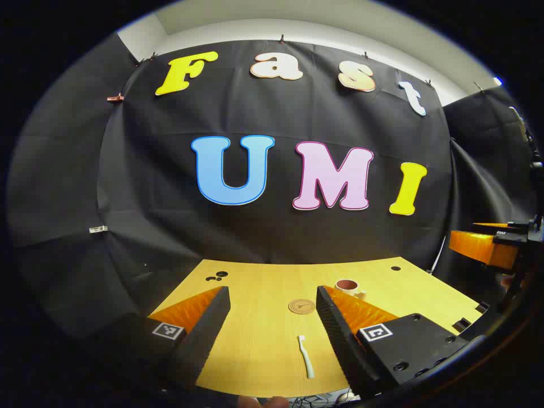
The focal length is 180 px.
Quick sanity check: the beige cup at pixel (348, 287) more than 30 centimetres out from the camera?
Yep
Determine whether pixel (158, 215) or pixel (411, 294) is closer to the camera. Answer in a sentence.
Pixel (411, 294) is nearer.
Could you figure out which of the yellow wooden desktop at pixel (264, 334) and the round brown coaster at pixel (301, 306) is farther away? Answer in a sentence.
The round brown coaster is further.
